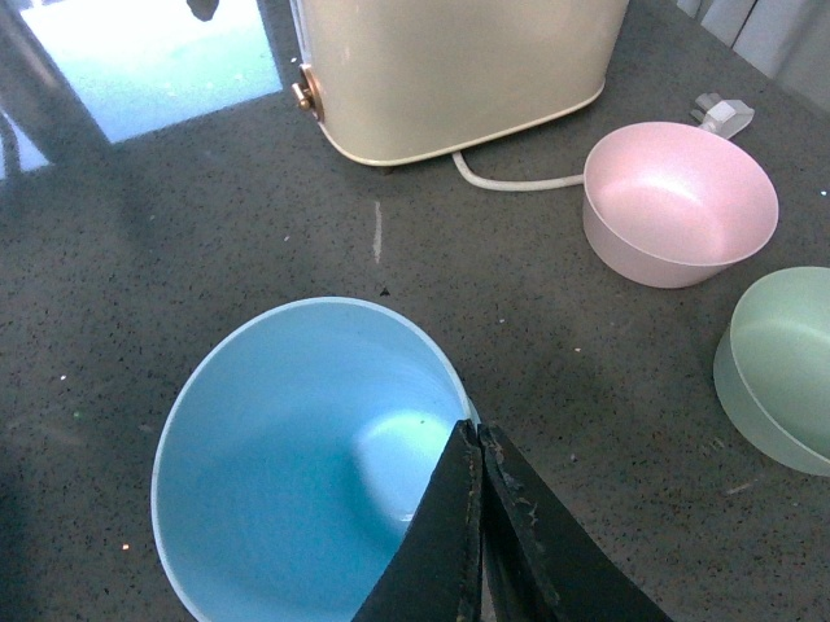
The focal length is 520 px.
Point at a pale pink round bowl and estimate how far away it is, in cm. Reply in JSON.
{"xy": [681, 206], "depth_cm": 36.4}
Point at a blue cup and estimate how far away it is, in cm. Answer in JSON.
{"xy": [306, 433], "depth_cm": 16.4}
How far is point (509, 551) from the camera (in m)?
0.07
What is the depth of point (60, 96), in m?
0.45
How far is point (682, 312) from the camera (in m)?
0.33
